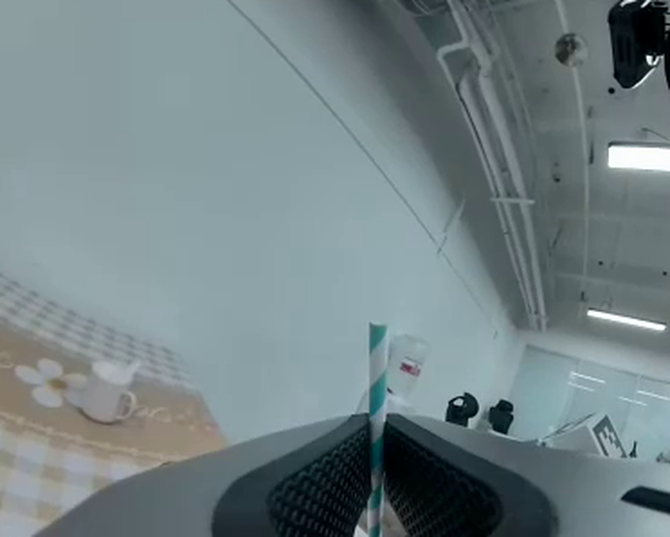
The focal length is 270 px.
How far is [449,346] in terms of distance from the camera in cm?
251.9

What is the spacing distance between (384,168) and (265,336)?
123.1 cm

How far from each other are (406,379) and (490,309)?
2.05 meters

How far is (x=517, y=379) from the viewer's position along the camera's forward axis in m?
3.93

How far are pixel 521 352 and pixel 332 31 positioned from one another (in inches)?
206.10

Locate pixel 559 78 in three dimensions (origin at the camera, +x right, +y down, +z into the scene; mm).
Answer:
(1787, -1629, 1538)

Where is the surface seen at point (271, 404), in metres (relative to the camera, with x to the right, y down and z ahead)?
(-0.355, 0.720, 1.362)

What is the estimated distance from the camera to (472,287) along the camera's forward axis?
2.70 meters

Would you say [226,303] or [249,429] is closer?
[226,303]

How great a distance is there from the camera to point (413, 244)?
1962 mm

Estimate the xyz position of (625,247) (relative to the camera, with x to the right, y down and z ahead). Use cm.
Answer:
(392.2, -33.3, 247.7)

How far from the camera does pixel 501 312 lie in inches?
135.56

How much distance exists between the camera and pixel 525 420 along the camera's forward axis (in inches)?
138.91

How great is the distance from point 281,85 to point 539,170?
7.611 ft

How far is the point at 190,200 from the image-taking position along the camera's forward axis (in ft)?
3.39

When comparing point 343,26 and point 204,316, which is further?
point 343,26

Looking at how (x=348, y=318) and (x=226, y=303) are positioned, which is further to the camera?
(x=348, y=318)

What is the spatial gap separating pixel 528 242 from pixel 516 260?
1.461 feet

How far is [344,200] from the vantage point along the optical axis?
1519mm

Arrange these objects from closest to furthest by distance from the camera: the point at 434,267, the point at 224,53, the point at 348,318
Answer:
the point at 224,53 < the point at 348,318 < the point at 434,267

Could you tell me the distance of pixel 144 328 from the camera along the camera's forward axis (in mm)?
965

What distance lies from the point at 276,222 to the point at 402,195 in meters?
0.96

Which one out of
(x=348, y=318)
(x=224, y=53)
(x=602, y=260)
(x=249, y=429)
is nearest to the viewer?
(x=224, y=53)
